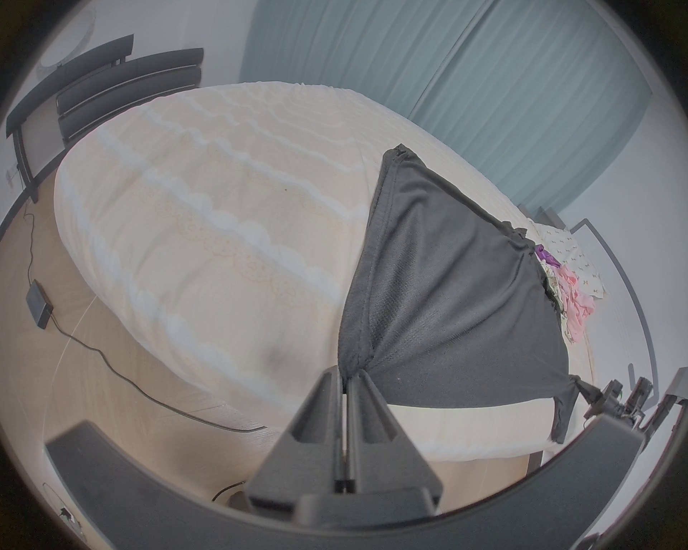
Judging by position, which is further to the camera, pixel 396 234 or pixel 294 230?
pixel 396 234

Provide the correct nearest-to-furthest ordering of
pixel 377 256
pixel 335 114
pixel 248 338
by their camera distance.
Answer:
pixel 248 338, pixel 377 256, pixel 335 114

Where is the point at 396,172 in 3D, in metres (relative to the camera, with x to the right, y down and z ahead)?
(0.075, -0.148, 0.241)

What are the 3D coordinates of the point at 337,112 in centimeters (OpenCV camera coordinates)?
(-1.6, -38.6, 35.2)

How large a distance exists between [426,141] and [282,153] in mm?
741

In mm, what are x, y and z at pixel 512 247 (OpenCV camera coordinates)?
(364, -60, 312)

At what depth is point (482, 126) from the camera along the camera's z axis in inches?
37.66

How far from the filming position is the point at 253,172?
15.1cm

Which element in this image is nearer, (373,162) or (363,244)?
(363,244)

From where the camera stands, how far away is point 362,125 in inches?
15.19

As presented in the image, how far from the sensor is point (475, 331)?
0.161 meters

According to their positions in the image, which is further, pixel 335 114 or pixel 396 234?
pixel 335 114

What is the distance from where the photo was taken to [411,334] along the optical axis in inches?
5.10

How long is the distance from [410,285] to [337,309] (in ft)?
0.223

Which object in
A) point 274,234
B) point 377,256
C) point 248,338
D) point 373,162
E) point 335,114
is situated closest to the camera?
point 248,338

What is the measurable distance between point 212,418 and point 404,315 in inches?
20.55

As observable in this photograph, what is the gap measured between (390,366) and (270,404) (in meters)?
0.079

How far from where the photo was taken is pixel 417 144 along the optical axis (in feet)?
1.634

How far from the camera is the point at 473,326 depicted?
161mm

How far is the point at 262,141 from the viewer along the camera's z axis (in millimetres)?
187

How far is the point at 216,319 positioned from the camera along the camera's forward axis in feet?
0.298

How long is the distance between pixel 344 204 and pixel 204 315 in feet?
0.478

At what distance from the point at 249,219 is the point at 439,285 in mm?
170
